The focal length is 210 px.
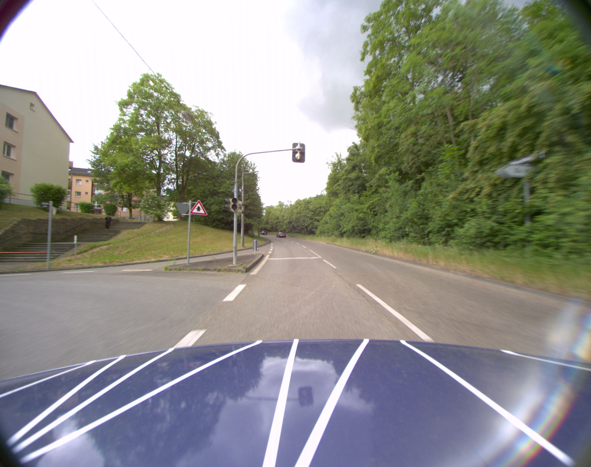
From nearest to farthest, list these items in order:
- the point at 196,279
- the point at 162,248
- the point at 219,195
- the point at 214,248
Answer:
1. the point at 196,279
2. the point at 162,248
3. the point at 214,248
4. the point at 219,195

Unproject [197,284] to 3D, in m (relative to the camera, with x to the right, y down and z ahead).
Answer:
(-3.42, 1.69, 7.17)

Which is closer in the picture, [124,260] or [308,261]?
[308,261]

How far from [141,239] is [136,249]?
3.00 m

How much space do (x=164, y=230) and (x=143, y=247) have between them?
7.12m

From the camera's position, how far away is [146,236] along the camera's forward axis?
20924mm

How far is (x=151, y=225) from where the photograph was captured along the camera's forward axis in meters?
26.3

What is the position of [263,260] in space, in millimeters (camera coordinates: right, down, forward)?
(-2100, 1546, 13150)

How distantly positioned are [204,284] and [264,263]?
182 inches

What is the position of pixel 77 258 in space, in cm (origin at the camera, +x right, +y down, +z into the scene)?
(-1468, 153, 1391)

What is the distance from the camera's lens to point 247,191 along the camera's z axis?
35.3 meters

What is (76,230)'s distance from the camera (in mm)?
19543

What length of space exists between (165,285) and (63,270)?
9.58 metres

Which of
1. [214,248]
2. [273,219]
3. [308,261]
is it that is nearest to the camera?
[308,261]

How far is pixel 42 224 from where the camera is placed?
16049 millimetres

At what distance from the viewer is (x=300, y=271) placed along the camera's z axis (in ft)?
29.9

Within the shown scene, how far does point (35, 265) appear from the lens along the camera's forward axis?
1245 centimetres

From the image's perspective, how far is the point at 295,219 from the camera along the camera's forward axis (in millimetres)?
48576

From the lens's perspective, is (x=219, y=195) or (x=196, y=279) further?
(x=219, y=195)

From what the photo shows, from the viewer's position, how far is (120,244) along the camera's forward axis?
1745 centimetres

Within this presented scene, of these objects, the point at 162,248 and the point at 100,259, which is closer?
the point at 100,259

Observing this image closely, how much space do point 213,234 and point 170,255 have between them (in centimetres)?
1116

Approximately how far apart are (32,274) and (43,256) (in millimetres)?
4660
